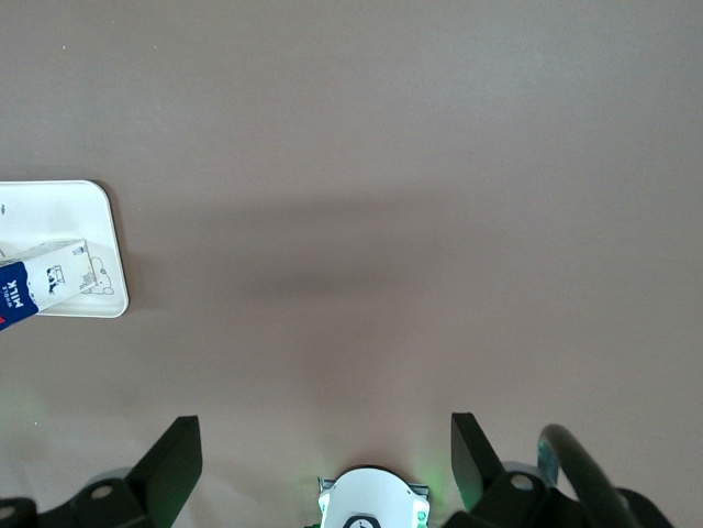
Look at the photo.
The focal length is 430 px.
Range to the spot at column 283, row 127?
22.0 in
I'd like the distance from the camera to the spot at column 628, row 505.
3.6 in
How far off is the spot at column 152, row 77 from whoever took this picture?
22.3 in
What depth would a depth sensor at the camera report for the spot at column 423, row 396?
25.5 in
